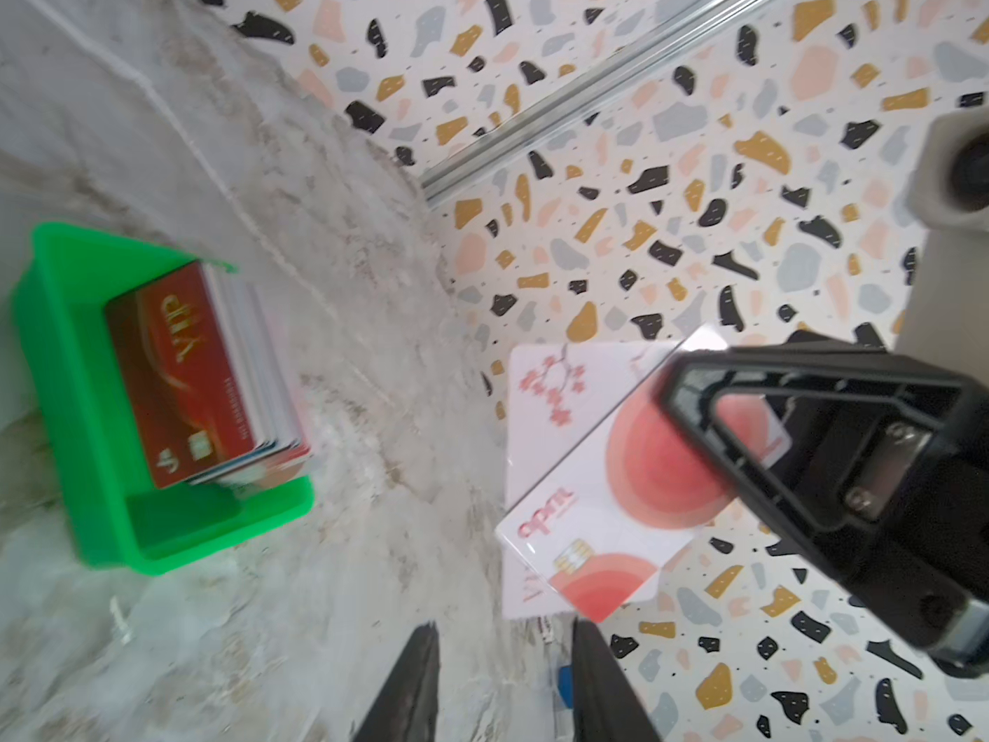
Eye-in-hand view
Q: Is the green tray at [58, 381] to your left, gripper-wise?
A. No
B. Yes
A: B
Q: What is the up/down distance the TCP must travel in the tool frame to align with the green tray at [58, 381] in cm?
A: Up 1.0 centimeters.
Q: What left-right and up-down translation of the end effector aligns it with the white-and-pink card at [567, 469], leaving depth alone in cm?
A: Right 2.0 centimeters, up 0.5 centimeters.
